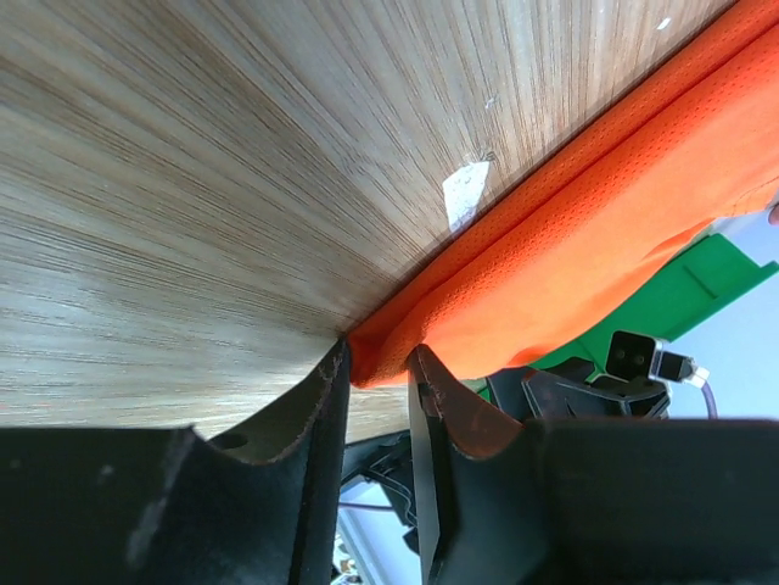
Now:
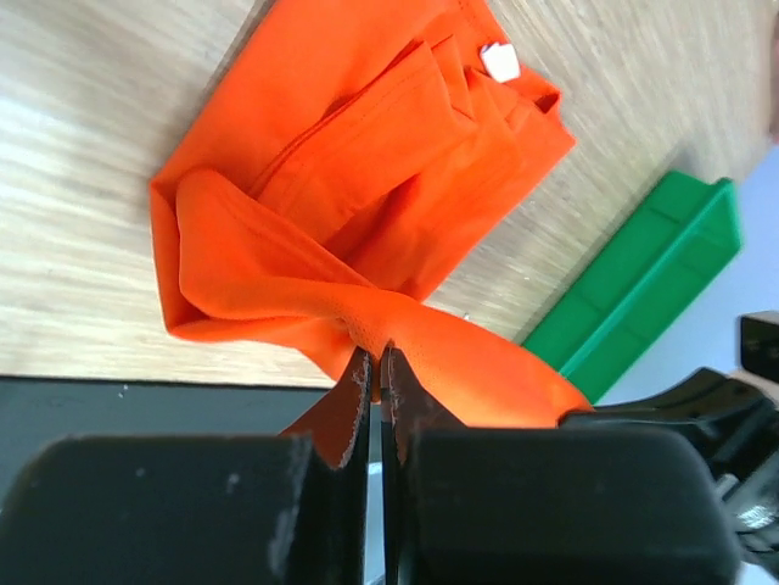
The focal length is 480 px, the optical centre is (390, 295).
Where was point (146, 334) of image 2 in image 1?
hidden
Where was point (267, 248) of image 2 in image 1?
hidden
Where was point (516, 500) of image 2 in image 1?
on the gripper
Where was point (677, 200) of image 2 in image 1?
[714, 272]
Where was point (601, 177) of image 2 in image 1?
hidden
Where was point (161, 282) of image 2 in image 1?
hidden
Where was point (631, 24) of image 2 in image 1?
out of view
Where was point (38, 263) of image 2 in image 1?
out of view
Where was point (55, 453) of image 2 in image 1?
on the gripper
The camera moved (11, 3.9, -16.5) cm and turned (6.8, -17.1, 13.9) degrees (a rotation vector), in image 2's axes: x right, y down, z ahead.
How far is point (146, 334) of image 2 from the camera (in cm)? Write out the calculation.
In image 1: hidden, so can't triangulate
Estimated depth ≈ 27.8 cm
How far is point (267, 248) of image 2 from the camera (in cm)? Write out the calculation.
In image 1: hidden, so can't triangulate
Estimated depth ≈ 22.0 cm
